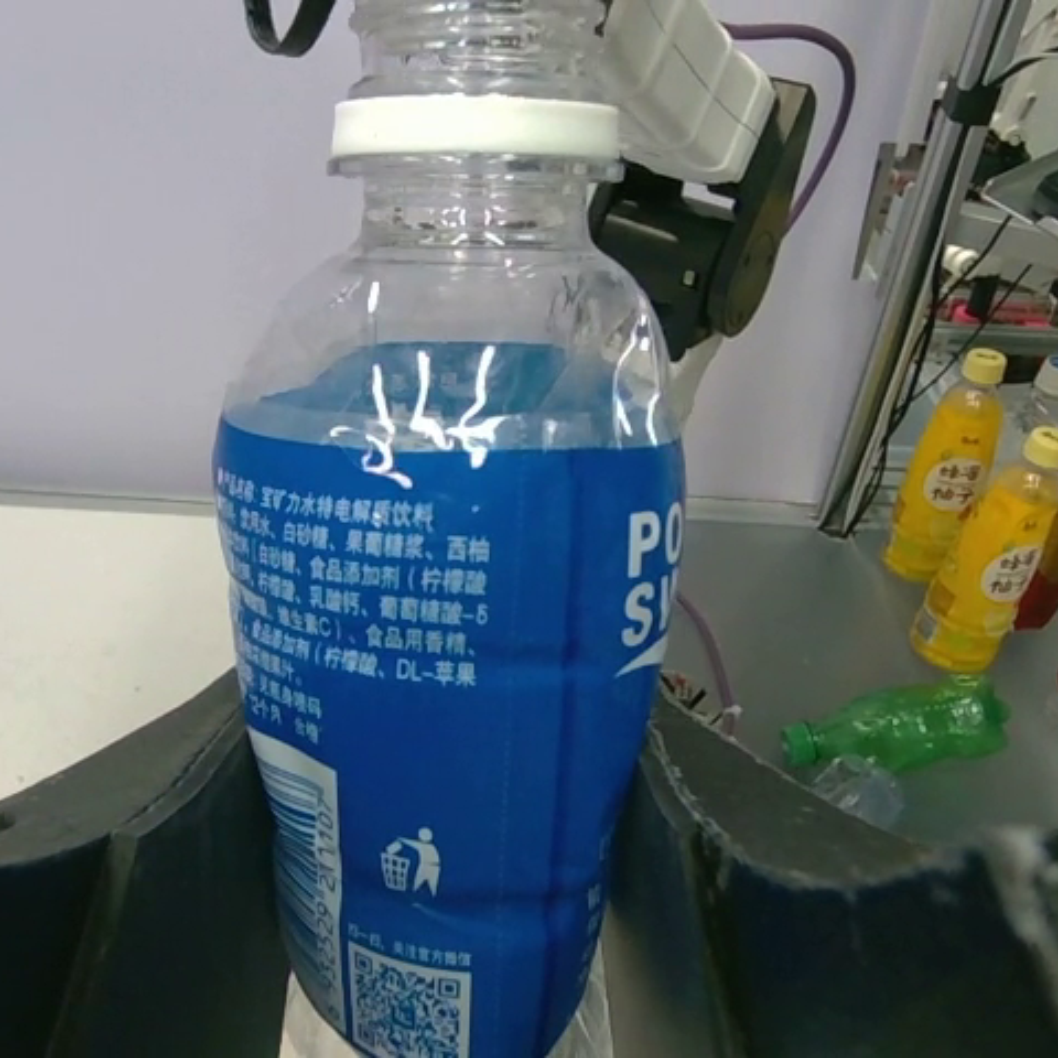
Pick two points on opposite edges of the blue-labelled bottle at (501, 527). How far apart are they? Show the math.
Actual span ≈ 4.5 cm
Opposite edges: (221, 527), (682, 527)
Apparent span = 682 - 221 = 461 px
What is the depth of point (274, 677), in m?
0.094
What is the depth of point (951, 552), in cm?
77.2
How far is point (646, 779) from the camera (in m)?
0.090
